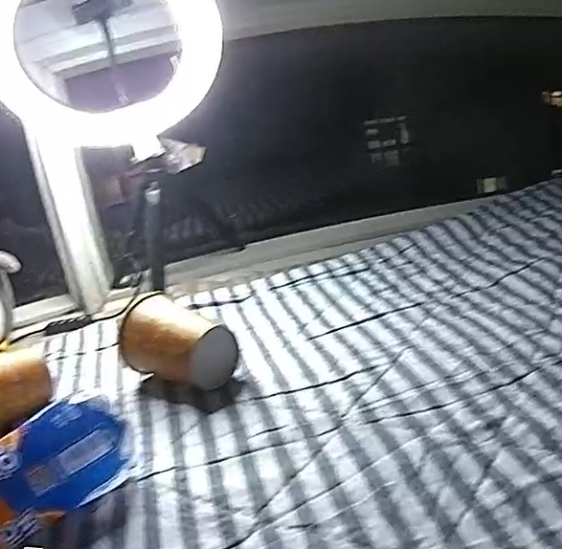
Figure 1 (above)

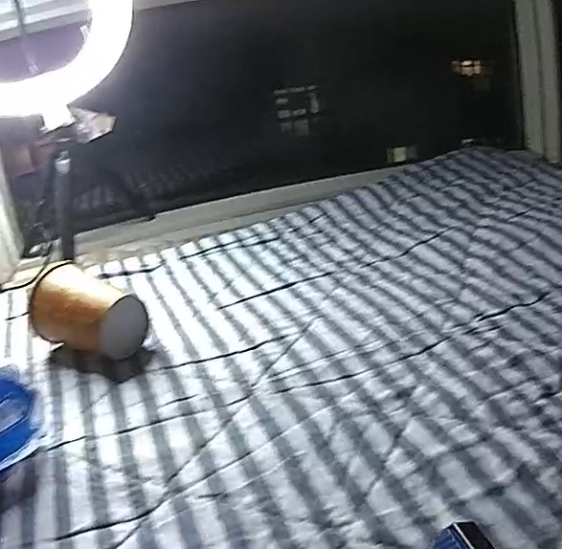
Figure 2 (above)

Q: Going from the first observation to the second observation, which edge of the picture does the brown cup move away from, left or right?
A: right
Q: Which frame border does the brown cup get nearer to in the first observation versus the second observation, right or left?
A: right
